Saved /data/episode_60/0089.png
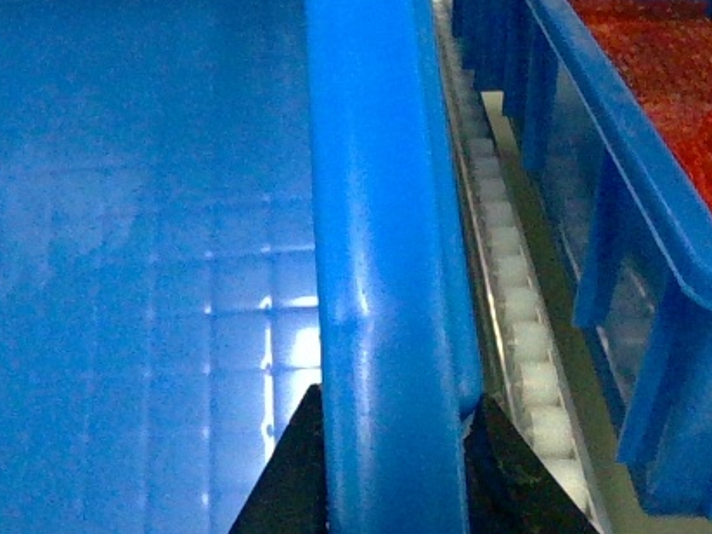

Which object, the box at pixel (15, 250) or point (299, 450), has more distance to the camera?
the box at pixel (15, 250)
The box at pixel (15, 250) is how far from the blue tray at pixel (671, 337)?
267 mm
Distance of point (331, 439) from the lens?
76 mm
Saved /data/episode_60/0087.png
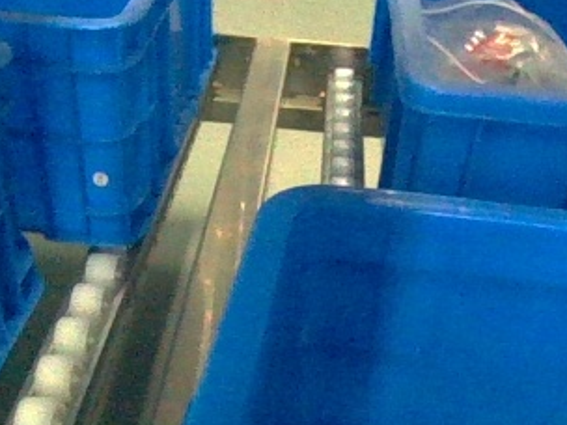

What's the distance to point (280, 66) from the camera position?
905 mm
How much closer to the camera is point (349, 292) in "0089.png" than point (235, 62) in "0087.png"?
818 mm
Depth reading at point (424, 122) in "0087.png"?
416 mm
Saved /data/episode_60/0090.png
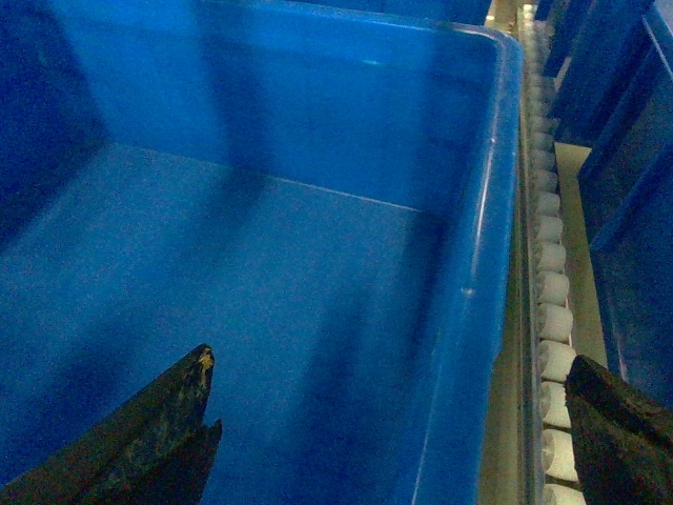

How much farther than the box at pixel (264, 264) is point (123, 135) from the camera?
82 mm
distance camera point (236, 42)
303 mm
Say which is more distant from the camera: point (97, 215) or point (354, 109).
point (97, 215)
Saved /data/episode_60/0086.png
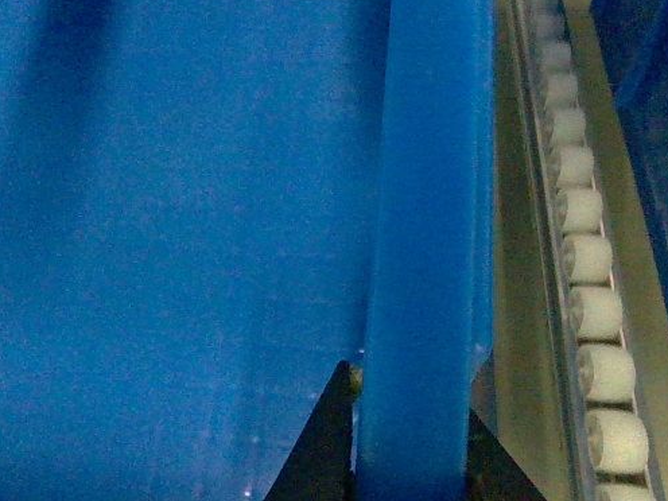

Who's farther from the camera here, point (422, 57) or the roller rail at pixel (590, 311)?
the roller rail at pixel (590, 311)
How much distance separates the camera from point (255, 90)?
284 mm
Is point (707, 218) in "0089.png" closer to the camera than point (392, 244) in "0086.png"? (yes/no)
no
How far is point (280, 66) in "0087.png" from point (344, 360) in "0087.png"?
603 mm
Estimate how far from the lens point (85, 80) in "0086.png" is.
295 mm
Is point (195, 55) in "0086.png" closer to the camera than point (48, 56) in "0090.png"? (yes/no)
yes
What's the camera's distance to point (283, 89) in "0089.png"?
280 mm
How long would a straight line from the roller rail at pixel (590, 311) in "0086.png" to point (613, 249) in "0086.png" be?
51 mm
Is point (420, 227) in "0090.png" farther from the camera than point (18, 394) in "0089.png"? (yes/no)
yes
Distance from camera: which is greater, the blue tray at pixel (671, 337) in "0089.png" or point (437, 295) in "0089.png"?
the blue tray at pixel (671, 337) in "0089.png"
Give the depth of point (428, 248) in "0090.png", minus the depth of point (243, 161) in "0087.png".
-370 mm
